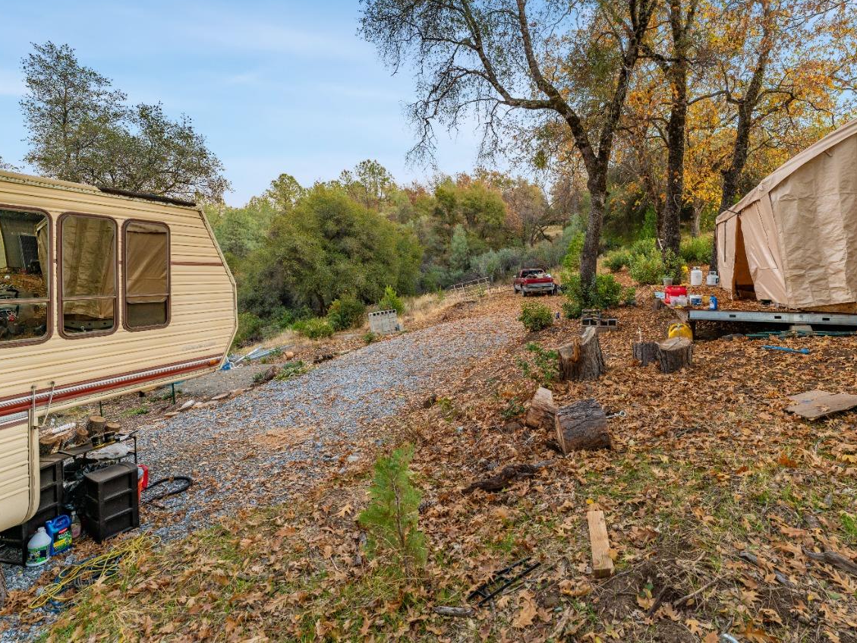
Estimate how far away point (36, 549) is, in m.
3.566
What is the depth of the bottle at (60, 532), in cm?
392.0
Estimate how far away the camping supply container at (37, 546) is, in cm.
364.0
